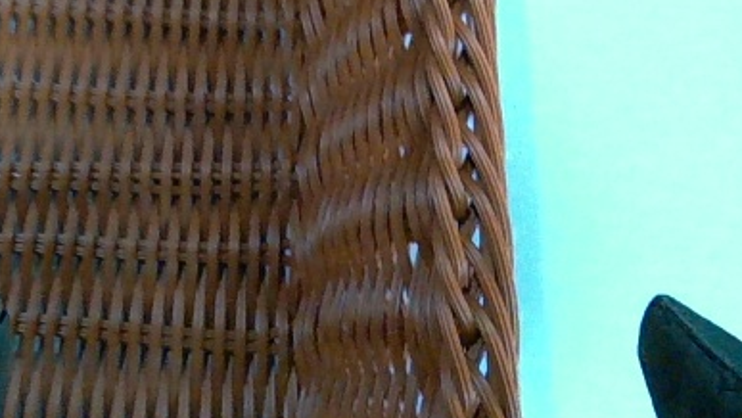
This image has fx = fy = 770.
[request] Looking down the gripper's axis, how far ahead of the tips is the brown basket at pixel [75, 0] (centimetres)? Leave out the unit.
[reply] 13.2
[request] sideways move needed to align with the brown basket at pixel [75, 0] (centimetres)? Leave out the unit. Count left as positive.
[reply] +6.1
